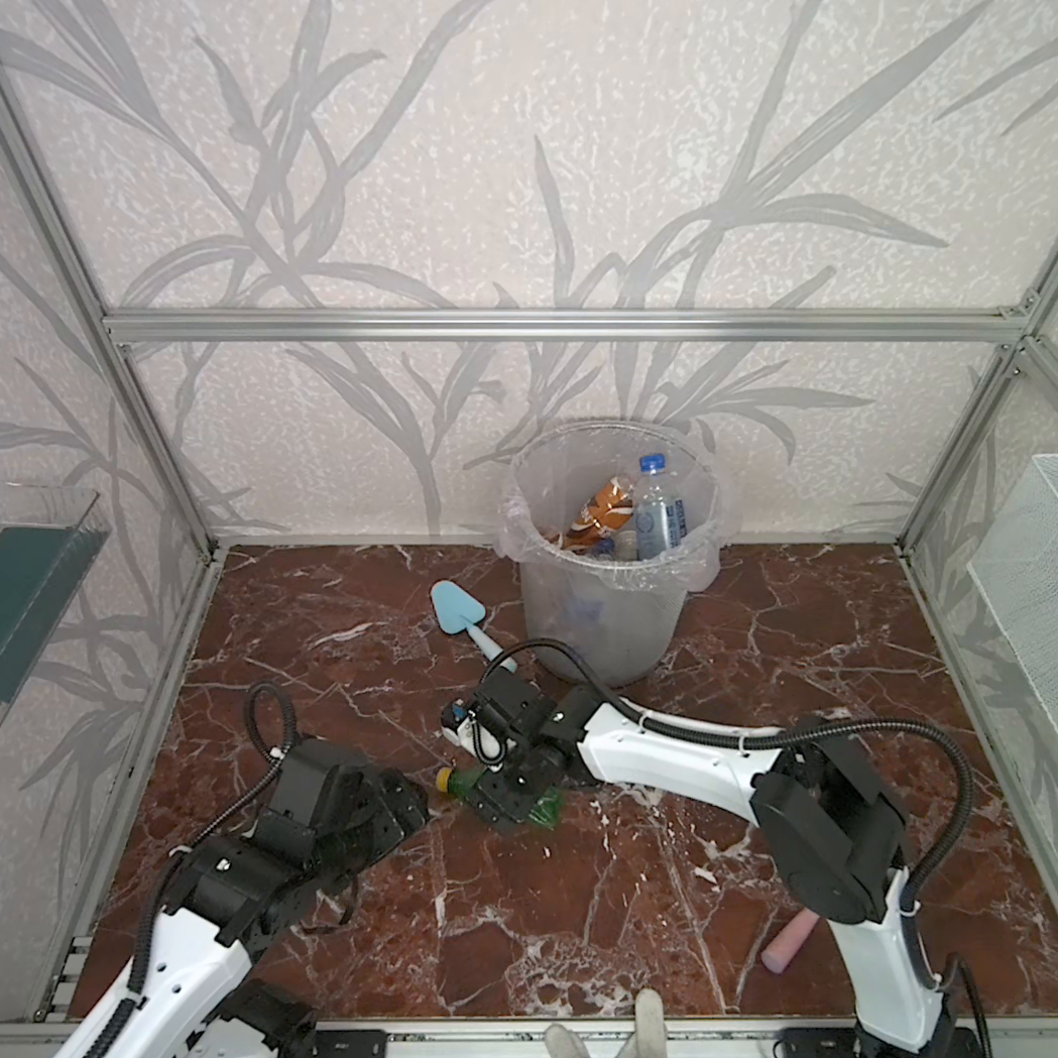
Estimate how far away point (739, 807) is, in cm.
56.2
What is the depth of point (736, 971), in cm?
81.5
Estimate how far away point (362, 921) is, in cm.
85.0
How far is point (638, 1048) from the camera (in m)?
0.759
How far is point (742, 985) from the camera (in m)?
0.807
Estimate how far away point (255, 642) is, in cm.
111.1
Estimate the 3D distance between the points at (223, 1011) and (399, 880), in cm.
25.8
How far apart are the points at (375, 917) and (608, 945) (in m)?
0.267
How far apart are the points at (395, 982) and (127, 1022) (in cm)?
39.7
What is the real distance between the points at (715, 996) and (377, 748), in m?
0.506
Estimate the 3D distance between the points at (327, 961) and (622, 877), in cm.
34.9
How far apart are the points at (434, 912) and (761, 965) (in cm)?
36.9
